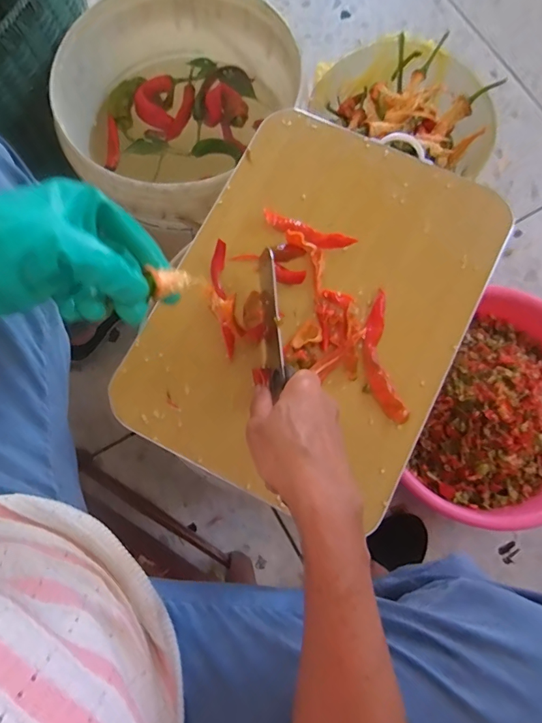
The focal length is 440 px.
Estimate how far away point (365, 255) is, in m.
0.437
